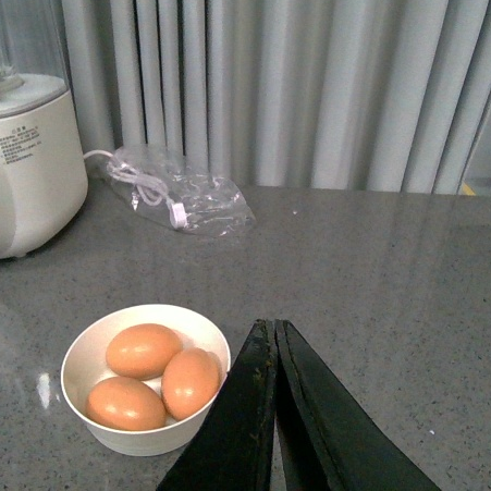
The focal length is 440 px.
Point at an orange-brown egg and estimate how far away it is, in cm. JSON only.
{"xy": [121, 403], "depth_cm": 28.4}
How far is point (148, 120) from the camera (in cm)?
68.1
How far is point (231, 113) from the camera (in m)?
0.67
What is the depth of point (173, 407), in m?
0.29
